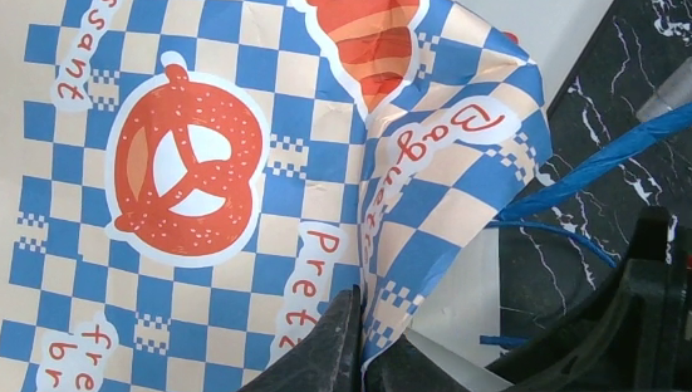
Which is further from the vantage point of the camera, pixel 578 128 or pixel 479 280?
pixel 578 128

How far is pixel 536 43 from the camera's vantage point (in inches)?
15.48

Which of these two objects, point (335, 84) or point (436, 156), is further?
point (335, 84)

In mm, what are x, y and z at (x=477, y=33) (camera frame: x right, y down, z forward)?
(34, -41, 140)

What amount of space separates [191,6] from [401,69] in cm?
7.2

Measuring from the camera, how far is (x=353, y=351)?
0.100 meters

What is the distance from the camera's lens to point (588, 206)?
0.384 m

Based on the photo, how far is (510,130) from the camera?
0.393ft

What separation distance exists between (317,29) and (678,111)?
109 millimetres

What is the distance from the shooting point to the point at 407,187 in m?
0.118

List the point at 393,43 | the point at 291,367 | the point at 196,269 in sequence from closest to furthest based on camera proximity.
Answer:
the point at 291,367, the point at 393,43, the point at 196,269

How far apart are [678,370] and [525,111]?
102 mm

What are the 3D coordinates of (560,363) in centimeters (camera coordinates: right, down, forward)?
(7.9, 6.1, 19.1)

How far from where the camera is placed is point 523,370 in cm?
24.5

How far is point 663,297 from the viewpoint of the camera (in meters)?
0.152

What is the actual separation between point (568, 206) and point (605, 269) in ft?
0.173

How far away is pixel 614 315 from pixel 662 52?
0.329 m

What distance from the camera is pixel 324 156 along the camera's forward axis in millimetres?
163

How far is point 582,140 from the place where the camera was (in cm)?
39.1

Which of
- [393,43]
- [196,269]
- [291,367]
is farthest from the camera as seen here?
[196,269]

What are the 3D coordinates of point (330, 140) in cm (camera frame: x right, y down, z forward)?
(-0.4, -1.6, 16.2)

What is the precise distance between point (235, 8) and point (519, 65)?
0.087 meters

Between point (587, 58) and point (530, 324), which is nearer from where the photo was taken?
point (530, 324)
